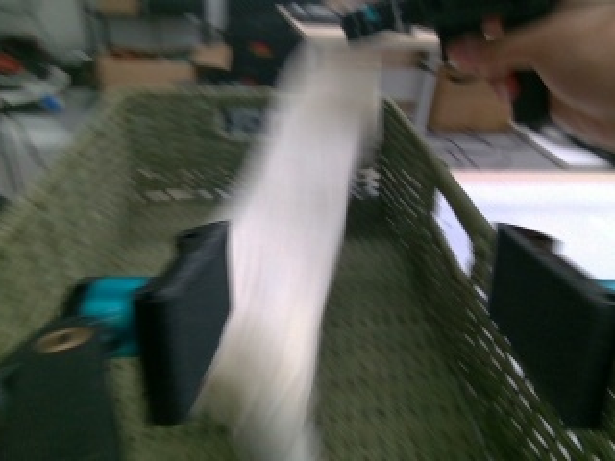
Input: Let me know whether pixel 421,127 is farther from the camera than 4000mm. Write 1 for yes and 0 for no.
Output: 0
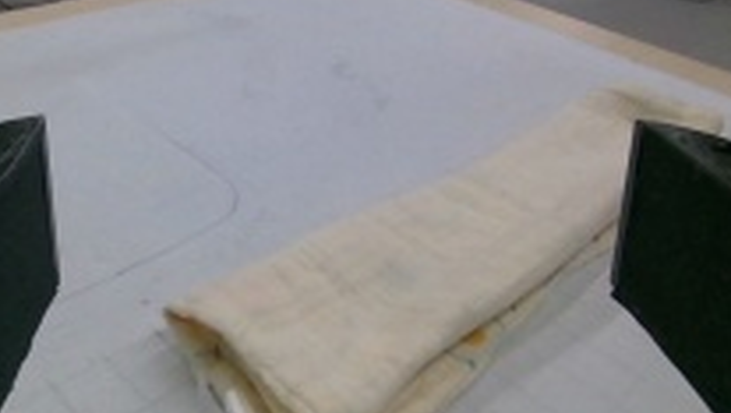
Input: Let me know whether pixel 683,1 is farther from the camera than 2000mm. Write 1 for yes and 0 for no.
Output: 1
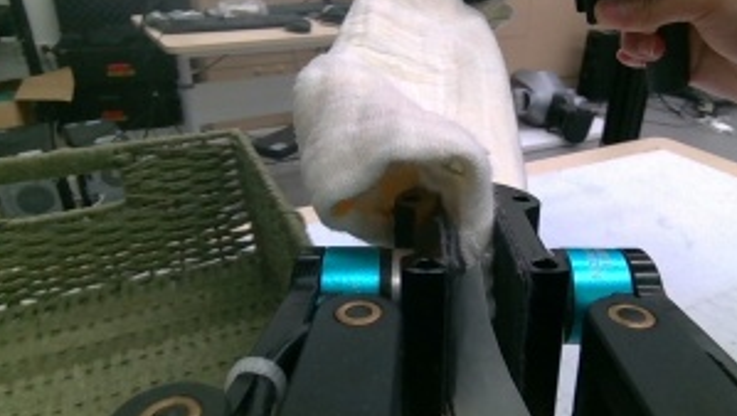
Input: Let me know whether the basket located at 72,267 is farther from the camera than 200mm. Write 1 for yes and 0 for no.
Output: 1
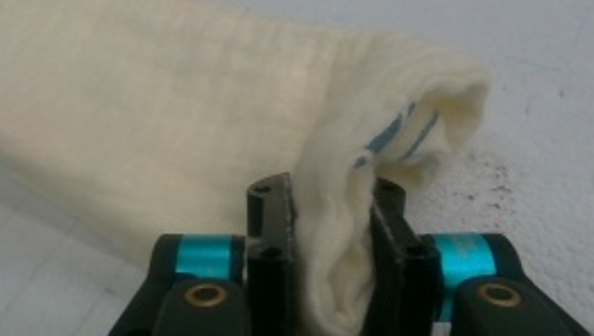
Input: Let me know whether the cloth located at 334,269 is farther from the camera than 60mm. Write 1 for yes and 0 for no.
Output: 1
